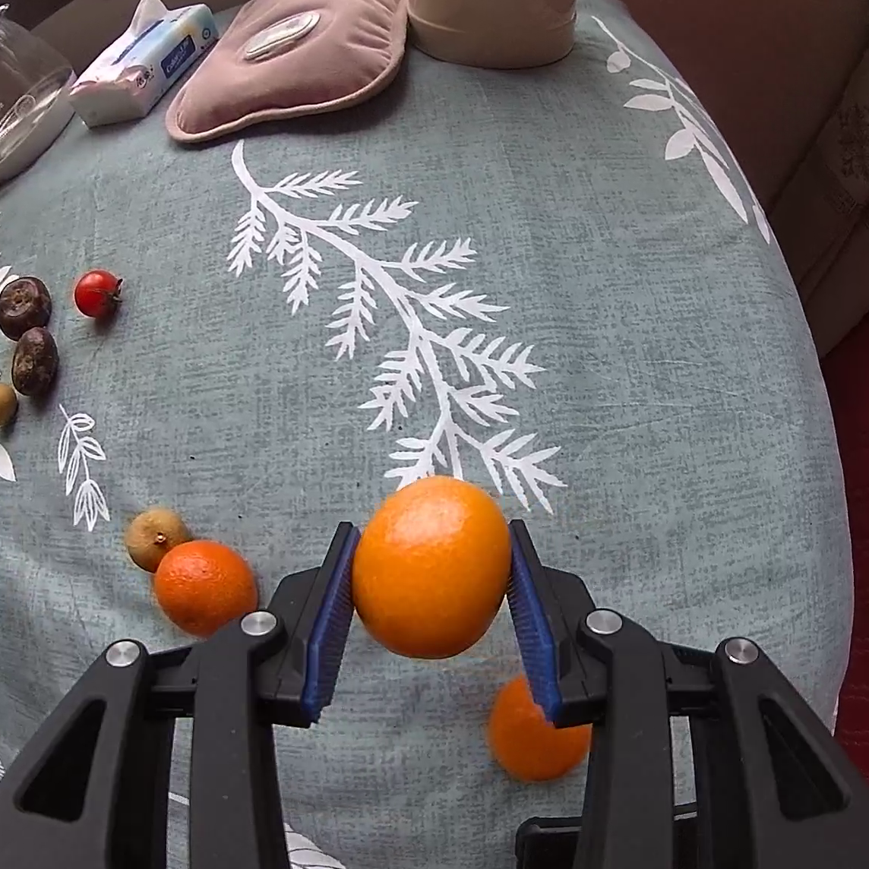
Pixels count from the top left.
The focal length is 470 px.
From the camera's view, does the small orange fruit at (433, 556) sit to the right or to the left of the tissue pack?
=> right
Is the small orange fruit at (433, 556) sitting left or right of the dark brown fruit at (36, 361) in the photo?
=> right
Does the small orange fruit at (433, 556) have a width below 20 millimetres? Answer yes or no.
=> No
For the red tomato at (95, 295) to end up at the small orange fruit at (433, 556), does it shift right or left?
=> right
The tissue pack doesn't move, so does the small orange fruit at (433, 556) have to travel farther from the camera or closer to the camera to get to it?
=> farther
